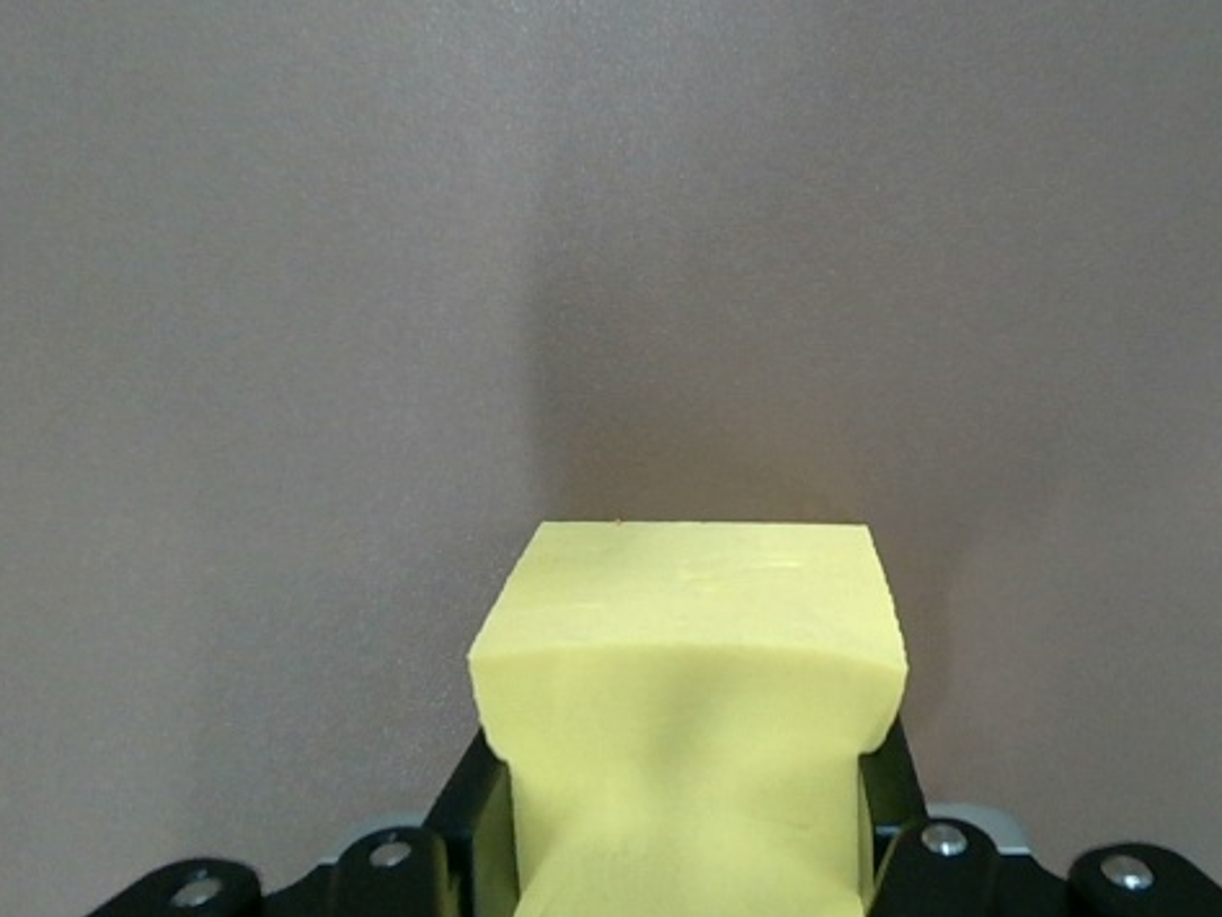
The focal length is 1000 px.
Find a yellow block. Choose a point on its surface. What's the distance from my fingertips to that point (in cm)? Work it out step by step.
Where the fingertips would meet: pixel (692, 752), depth ≈ 16.4 cm
Yellow block: pixel (685, 683), depth ≈ 13.8 cm
Ahead = object depth - fingertip depth = 13.8 - 16.4 = -2.6 cm
Right of the fingertips ≈ 0.1 cm
Down from the fingertips ≈ -1.9 cm
Distance = √(ahead² + right² + down²) = √((-2.6)² + 0.1² + (-1.9)²) = 3.2 cm
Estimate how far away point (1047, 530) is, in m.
0.195
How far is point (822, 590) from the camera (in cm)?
15.5
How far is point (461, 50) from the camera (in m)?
0.180
